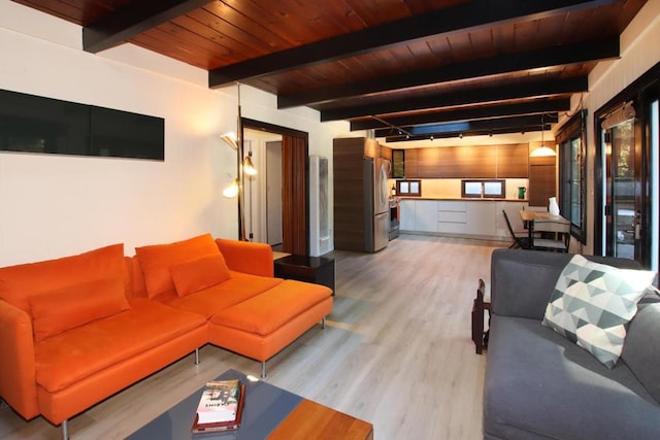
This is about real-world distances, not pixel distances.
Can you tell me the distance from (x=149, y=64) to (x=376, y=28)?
2124mm

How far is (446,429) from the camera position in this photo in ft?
6.31

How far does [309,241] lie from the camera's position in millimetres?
5828

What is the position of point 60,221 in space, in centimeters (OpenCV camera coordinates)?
(-206, 1, 264)

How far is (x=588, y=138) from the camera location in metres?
4.33

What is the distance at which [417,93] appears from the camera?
15.6ft

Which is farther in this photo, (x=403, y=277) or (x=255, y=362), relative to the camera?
(x=403, y=277)

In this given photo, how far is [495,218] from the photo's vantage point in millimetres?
8023

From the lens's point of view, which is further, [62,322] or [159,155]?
[159,155]

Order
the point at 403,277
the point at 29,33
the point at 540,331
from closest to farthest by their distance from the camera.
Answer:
the point at 540,331
the point at 29,33
the point at 403,277

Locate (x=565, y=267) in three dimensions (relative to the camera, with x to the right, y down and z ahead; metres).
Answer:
(1.50, 0.30, 2.20)

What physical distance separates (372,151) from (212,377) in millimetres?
5201

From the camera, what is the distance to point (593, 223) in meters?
4.00

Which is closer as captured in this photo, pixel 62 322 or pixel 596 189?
pixel 62 322

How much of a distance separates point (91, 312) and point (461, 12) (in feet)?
10.6

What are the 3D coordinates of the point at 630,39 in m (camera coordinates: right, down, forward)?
(2.42, -1.45, 2.78)

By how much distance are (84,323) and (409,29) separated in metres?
3.07

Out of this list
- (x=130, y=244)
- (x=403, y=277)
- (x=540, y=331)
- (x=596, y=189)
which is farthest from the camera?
(x=403, y=277)

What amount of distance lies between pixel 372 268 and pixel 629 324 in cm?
389

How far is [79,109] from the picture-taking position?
8.91 feet

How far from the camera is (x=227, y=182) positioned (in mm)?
4137

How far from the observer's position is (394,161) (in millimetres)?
9266

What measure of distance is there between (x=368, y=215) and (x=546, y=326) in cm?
452
